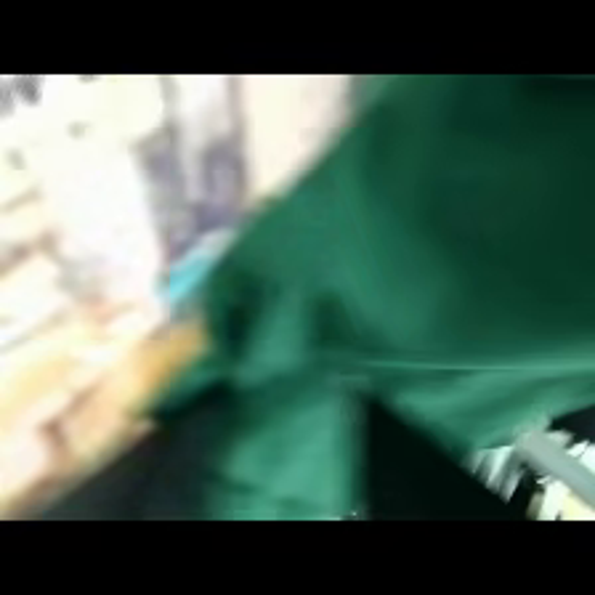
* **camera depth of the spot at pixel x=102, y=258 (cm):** 16.1
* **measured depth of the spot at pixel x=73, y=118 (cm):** 13.8
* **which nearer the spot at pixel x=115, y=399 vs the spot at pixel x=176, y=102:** spot at pixel x=176, y=102
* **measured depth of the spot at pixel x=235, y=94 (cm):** 17.3
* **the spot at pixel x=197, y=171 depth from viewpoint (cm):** 17.5
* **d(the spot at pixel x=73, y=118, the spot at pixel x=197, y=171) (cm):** 4.3
